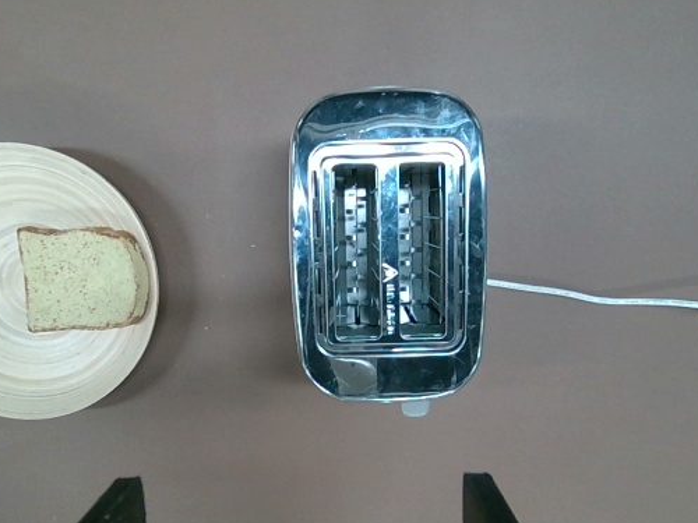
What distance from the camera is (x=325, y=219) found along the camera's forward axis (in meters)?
0.424

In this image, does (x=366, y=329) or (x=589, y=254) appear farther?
(x=589, y=254)

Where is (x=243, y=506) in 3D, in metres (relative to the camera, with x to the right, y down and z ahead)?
(-0.127, 0.297, 0.634)

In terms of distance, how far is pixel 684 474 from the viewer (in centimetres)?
62.8

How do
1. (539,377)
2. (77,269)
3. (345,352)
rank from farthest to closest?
(539,377)
(77,269)
(345,352)

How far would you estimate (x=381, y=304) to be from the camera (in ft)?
1.413

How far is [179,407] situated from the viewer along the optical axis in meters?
0.625

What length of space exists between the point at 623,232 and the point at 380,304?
33.5 centimetres

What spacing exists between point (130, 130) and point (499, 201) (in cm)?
41.5

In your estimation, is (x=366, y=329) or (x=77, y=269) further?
(x=77, y=269)

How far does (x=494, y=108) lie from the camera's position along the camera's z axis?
593mm

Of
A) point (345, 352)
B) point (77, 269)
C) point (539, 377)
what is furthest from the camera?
point (539, 377)

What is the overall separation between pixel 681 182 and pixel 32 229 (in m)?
0.716

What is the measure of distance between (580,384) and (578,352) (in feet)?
0.126

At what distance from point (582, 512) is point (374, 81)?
556mm

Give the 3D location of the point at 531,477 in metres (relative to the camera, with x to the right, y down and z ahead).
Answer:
(0.216, 0.257, 0.629)

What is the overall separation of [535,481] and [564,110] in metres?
0.426

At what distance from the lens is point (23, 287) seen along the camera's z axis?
23.87 inches

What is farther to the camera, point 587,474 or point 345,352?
point 587,474

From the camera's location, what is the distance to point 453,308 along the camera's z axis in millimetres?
438

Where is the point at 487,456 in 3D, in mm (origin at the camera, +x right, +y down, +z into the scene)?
(164, 230, 627)

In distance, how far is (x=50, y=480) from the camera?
2.080ft

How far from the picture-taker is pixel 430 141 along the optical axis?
417 mm
